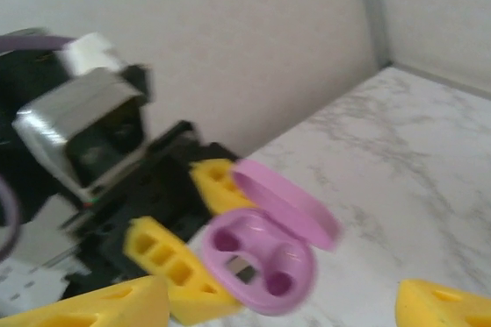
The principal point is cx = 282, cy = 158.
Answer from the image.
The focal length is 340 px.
With x right, y down, z forward as the camera axes, give the position of the lid relative to the gripper's fingertips in m.
Answer:
(0.001, -0.017, 0.054)
